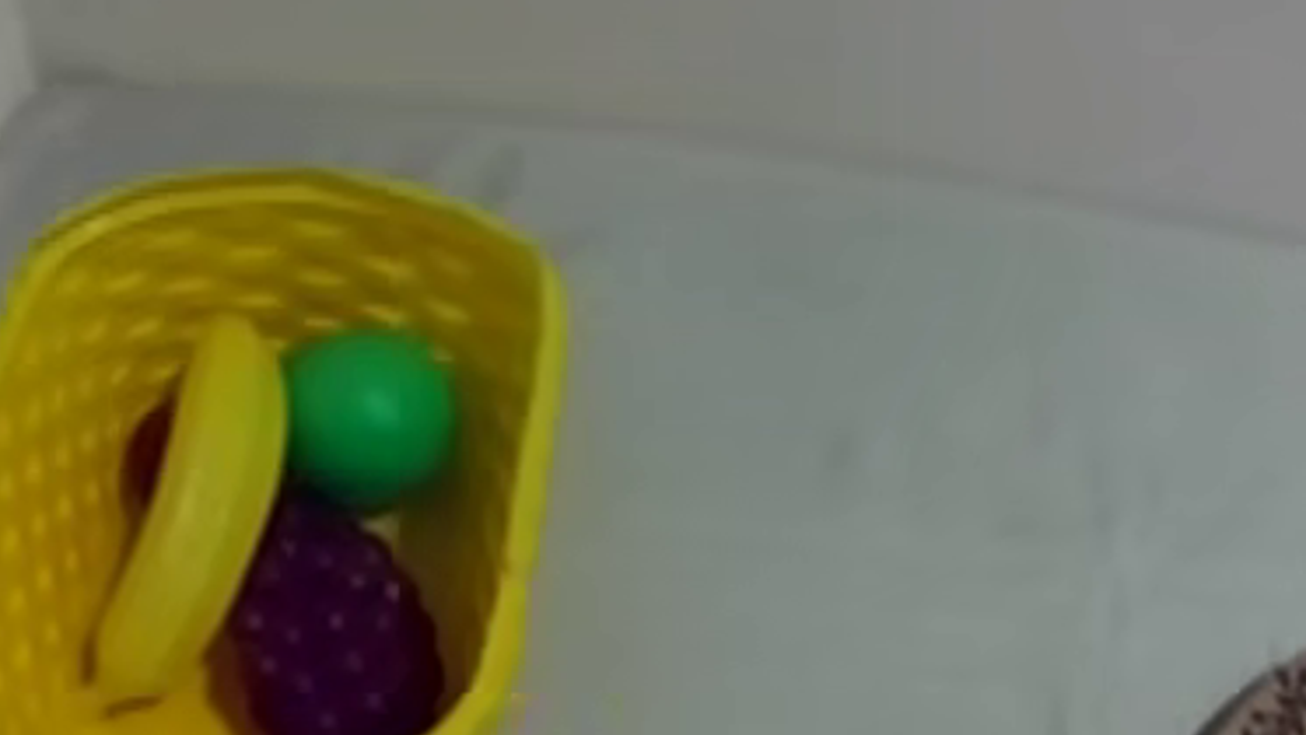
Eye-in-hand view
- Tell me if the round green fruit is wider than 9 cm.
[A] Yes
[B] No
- [B]
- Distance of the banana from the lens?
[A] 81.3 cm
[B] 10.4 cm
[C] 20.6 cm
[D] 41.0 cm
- [D]
